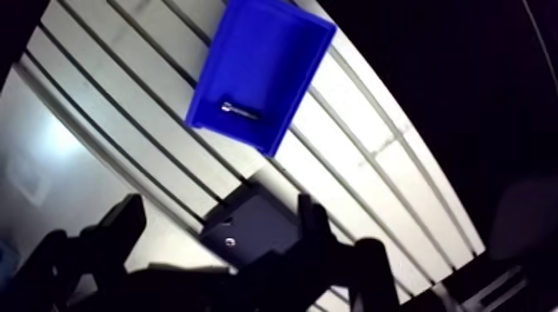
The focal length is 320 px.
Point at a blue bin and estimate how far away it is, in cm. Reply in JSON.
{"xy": [271, 41], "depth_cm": 34.9}
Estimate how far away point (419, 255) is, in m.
0.500
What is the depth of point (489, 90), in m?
1.102
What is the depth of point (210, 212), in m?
0.463
